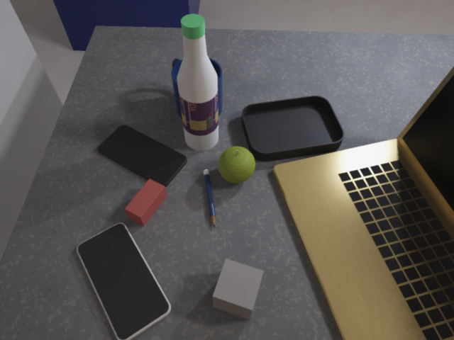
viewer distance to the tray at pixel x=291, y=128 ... 66.0 centimeters
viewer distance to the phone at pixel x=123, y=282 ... 49.3 centimeters
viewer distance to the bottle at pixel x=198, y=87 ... 51.6 centimeters
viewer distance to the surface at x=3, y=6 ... 79.0 centimeters
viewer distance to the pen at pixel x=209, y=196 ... 57.0 centimeters
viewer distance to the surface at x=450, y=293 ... 48.2 centimeters
